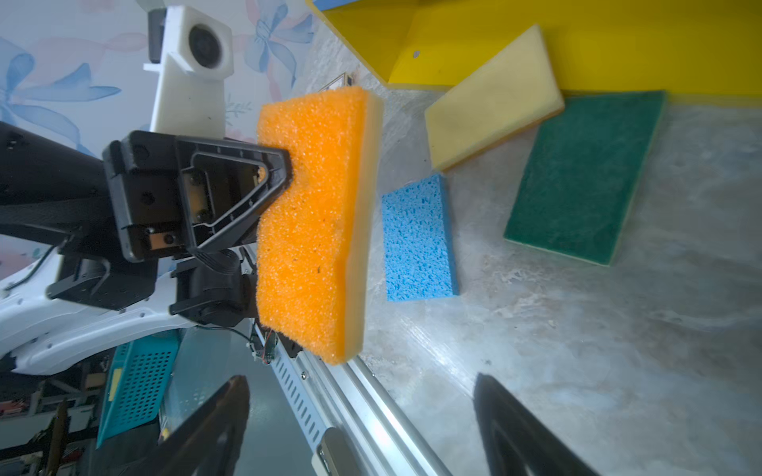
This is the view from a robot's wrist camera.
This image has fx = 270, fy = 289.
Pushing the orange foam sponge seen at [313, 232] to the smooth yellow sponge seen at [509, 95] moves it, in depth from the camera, farther
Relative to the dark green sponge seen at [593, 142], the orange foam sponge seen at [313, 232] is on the left in the image.
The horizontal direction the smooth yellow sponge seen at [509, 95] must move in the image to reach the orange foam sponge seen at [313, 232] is left.
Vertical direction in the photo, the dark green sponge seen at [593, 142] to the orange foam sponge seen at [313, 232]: down.
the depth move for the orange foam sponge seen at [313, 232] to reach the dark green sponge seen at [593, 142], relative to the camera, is farther
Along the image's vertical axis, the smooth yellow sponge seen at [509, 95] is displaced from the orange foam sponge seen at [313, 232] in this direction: up.
